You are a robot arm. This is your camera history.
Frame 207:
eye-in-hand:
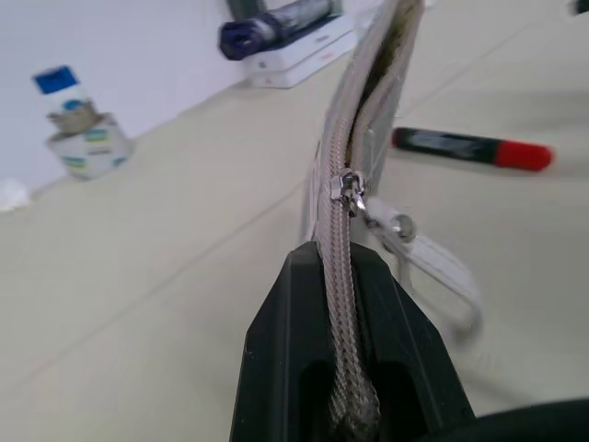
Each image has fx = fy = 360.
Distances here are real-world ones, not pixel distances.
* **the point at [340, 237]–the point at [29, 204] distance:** 22 inches
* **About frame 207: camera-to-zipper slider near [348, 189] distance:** 3 inches
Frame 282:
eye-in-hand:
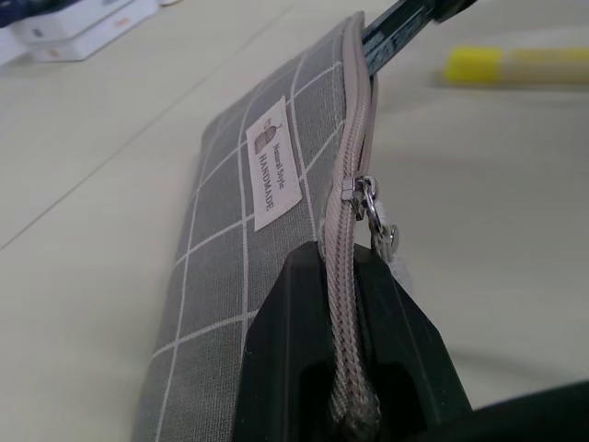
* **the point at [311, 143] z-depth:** 5 inches
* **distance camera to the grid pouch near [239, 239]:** 6 inches
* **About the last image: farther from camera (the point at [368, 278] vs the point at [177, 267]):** the point at [177, 267]
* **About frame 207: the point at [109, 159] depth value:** 20 inches
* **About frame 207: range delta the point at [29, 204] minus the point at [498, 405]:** 14 inches
